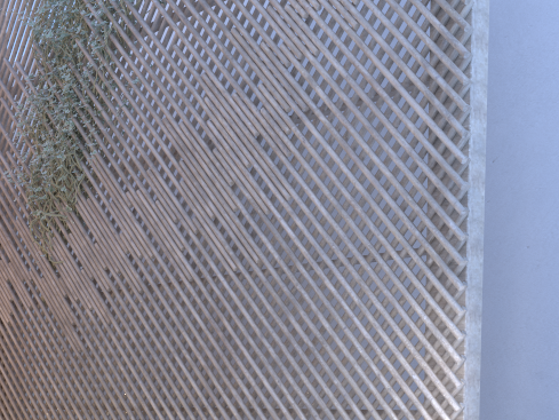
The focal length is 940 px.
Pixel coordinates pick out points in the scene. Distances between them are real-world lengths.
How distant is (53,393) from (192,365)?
1.72 meters

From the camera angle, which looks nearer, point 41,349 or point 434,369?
point 434,369

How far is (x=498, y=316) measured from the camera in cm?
553

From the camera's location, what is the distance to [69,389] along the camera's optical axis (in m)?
7.01

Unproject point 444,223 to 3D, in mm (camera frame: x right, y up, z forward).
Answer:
(780, -64, 4681)

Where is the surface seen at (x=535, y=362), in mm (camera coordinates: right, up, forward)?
(1432, -804, 5262)

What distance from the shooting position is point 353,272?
4960 mm

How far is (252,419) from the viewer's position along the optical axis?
5.40 meters

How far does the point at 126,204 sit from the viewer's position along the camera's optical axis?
656 centimetres

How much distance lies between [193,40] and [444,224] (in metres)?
2.25

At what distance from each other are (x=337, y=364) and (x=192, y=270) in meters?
1.36

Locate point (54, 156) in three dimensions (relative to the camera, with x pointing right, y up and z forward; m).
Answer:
(-1.50, 0.30, 6.92)

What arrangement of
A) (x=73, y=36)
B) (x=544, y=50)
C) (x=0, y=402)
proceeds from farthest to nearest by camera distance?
(x=0, y=402) > (x=73, y=36) > (x=544, y=50)

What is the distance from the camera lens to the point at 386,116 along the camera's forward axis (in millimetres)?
5028

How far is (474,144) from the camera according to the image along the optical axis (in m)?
4.68

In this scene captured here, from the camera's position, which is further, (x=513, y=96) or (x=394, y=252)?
(x=513, y=96)

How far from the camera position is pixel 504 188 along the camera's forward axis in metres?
5.66

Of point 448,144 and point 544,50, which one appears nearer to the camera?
point 448,144

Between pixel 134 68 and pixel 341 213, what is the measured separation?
2.10 m

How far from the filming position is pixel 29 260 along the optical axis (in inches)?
293

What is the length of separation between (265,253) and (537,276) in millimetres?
1530

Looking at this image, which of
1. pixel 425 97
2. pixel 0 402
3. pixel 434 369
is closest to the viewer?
pixel 434 369

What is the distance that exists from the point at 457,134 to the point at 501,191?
1077 mm
